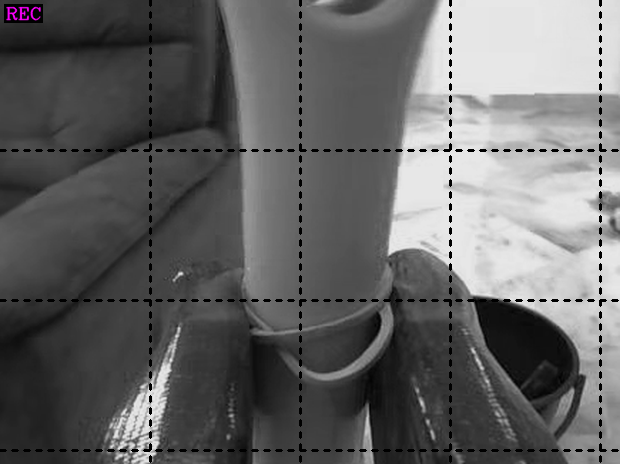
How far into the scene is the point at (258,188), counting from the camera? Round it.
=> 0.07 m
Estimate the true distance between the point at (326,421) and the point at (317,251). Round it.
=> 0.03 m
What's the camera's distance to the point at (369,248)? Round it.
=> 0.07 m
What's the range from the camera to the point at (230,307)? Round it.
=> 0.08 m
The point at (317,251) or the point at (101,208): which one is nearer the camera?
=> the point at (317,251)
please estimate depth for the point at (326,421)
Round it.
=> 0.09 m
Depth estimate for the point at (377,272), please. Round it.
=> 0.08 m
